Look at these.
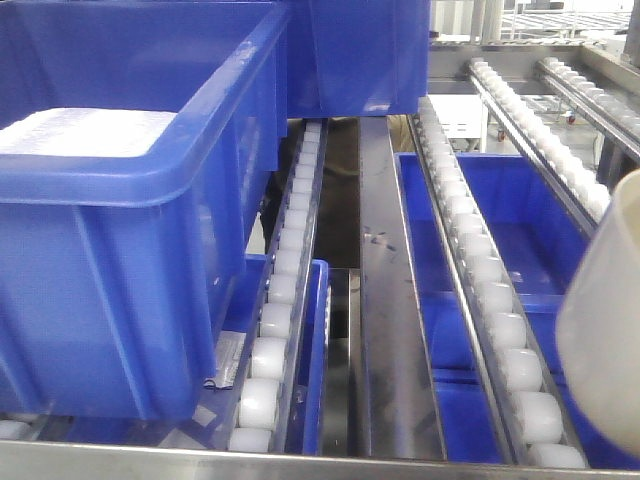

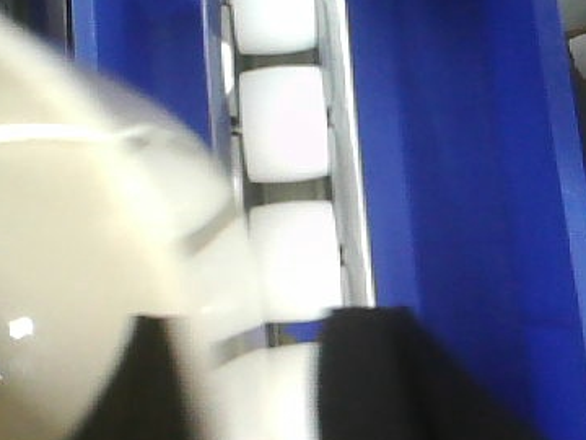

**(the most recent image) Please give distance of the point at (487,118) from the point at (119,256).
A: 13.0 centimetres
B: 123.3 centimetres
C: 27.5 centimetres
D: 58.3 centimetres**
D: 58.3 centimetres

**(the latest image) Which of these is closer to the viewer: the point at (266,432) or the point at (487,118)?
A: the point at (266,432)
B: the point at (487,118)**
A: the point at (266,432)

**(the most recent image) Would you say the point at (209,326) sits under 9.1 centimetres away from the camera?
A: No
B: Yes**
A: No

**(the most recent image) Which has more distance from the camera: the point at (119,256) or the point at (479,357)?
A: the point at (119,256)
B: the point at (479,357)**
B: the point at (479,357)

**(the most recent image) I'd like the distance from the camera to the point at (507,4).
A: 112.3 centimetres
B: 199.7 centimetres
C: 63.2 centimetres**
C: 63.2 centimetres

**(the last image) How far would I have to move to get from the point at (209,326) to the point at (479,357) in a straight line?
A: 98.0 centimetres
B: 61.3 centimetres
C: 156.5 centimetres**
B: 61.3 centimetres

